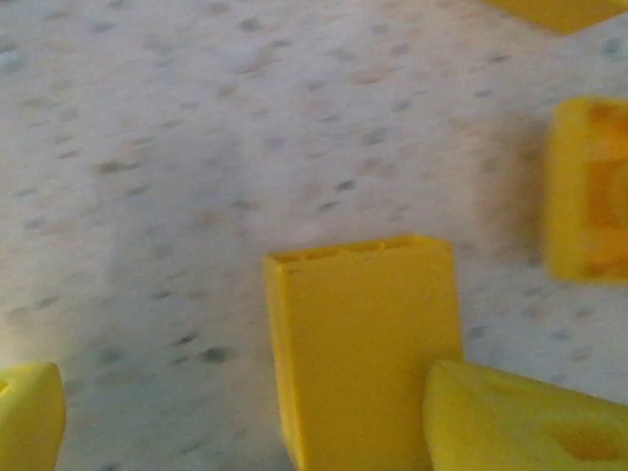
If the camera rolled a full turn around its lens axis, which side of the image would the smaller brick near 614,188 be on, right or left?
right
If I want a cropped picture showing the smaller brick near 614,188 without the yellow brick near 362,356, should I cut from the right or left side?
left
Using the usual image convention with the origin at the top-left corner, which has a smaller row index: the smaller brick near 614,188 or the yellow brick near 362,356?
the smaller brick
